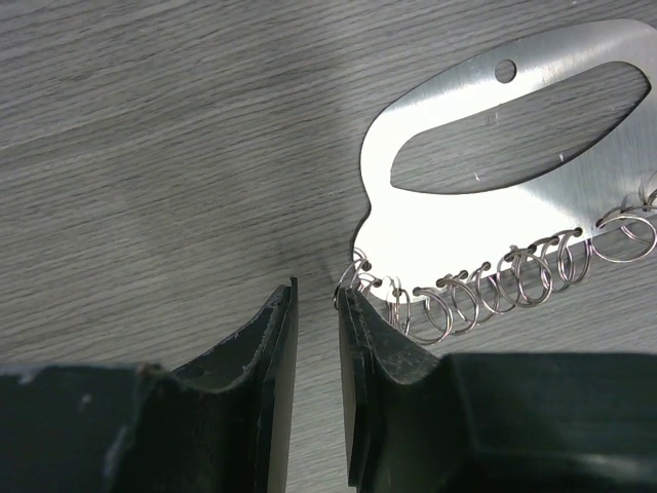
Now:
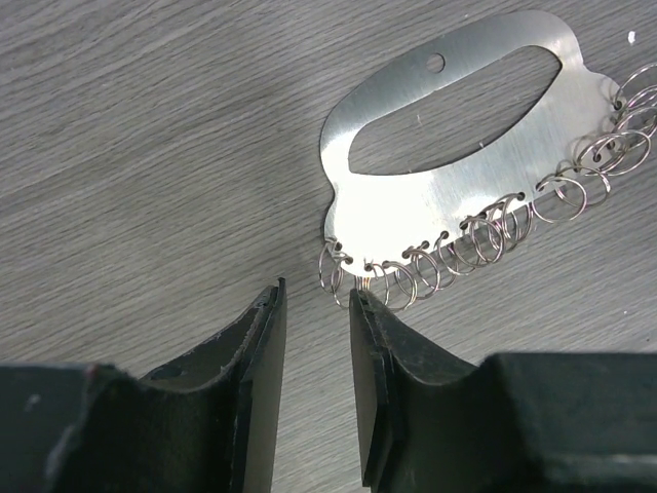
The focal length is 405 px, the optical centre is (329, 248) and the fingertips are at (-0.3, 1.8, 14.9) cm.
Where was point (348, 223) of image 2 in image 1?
[381, 241]
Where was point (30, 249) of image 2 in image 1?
[36, 209]
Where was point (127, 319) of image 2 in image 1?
[137, 301]
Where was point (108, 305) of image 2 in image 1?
[117, 283]
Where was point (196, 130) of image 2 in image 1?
[242, 98]
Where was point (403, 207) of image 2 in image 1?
[446, 230]
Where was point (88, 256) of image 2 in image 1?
[102, 225]
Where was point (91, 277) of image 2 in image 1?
[103, 250]
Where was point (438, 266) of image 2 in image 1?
[477, 299]
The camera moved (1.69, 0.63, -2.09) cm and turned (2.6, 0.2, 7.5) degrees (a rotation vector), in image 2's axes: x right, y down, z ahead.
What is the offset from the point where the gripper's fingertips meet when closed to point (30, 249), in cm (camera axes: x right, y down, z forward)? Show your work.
Same point in image 1: (36, 209)
Lens distortion: small
Without the rotation = (36, 209) rotated by (-2.6, -0.2, -7.5) degrees = (33, 266)
Parallax in y = 266 - 249 = 17 px
Pixels from centre = 266 - 248 = 18 px
Depth = (focal length * move down - pixels from centre * move ahead) / parallax = (405 * 0.63 - 18 * (-2.09)) / 17 = (255.15 - (-37.62)) / 17 = 292.77 / 17 = 17.2 cm
Right of the camera ≈ -12.9 cm
Down from the camera ≈ 0.0 cm
From the fingertips = (right, down, depth) - fingertips = (-12.9, 0.0, 17.2) - (-0.3, 1.8, 14.9) = (-12.6, -1.8, 2.3) cm
Would closing now pinch that exact spot? no
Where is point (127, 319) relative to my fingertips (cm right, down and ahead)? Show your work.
Same point in image 1: (137, 301)
Lens distortion: small
Without the rotation = (137, 301) rotated by (-2.6, -0.2, -7.5) degrees = (144, 345)
Parallax in y = 345 - 319 = 26 px
Pixels from centre = 345 - 248 = 97 px
Depth = (focal length * move down - pixels from centre * move ahead) / parallax = (405 * 0.63 - 97 * (-2.09)) / 26 = (255.15 - (-202.73)) / 26 = 457.88 / 26 = 17.6 cm
Right of the camera = (x - centre x) * depth / focal length = (127 - 329) * 17.6 / 405 = -8.8 cm
Down from the camera = (y - centre y) * depth / focal length = (319 - 248) * 17.6 / 405 = 3.1 cm
From the fingertips = (right, down, depth) - fingertips = (-8.8, 3.1, 17.6) - (-0.3, 1.8, 14.9) = (-8.5, 1.3, 2.7) cm
Would closing now pinch that exact spot? no
